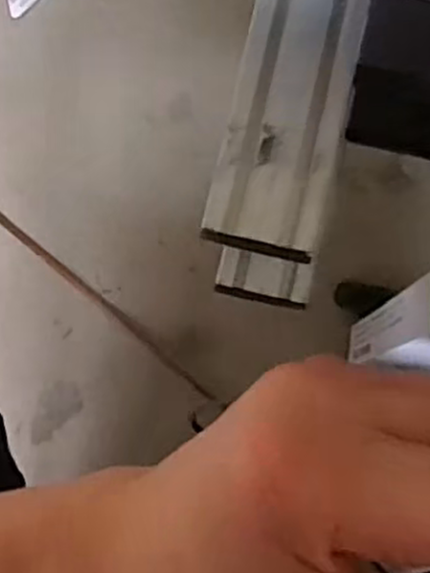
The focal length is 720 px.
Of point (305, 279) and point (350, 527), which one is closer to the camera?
point (350, 527)

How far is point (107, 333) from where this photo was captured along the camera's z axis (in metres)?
0.70

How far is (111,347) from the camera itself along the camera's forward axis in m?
0.70

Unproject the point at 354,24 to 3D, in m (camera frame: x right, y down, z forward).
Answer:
(0.063, -0.116, 0.315)

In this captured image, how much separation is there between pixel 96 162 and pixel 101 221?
0.06m

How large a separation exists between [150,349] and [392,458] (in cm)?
54.4

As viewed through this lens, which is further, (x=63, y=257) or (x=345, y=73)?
(x=63, y=257)

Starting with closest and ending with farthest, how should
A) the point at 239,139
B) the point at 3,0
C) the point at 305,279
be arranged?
the point at 239,139 < the point at 305,279 < the point at 3,0

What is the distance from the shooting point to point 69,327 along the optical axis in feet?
2.28

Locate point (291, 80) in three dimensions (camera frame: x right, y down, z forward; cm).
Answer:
(3.4, -9.2, 31.5)

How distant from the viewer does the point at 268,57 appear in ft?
1.03

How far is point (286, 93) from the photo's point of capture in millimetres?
315

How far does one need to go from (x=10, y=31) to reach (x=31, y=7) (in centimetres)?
3.2

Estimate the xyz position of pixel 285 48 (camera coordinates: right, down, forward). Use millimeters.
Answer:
(32, -106, 315)

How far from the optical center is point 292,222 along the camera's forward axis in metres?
0.32

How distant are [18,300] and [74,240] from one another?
80mm

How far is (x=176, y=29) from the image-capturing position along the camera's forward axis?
661 mm

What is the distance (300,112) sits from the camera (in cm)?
31.5

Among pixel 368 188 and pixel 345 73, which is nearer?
pixel 345 73

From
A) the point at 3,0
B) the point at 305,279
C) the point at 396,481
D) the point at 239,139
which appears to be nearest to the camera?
the point at 396,481

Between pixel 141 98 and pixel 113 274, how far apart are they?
0.580 ft

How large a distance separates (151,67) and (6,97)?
5.97 inches

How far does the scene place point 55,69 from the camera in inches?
27.05
